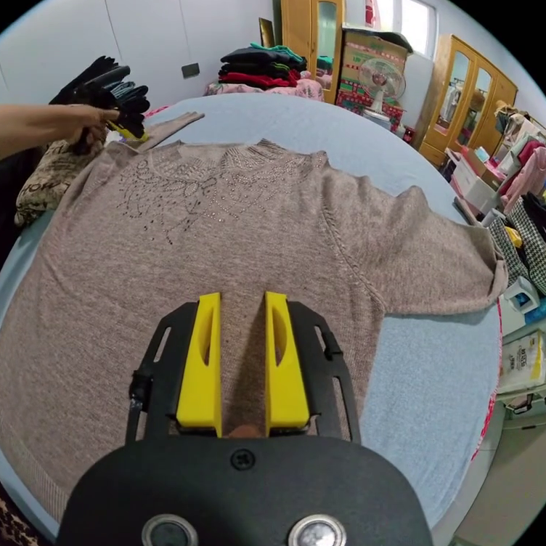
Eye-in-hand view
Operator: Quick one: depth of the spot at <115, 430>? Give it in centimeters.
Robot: 9.1
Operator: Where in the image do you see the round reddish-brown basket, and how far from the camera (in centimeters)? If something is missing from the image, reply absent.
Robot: absent
